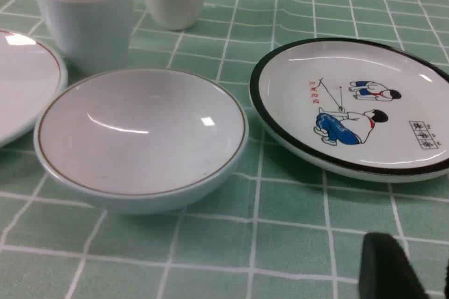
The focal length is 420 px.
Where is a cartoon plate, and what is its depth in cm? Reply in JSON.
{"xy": [366, 108], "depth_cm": 39.4}
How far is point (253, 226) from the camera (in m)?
0.295
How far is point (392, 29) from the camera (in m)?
0.551
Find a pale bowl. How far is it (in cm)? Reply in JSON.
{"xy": [141, 136], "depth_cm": 30.9}
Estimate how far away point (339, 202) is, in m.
0.321
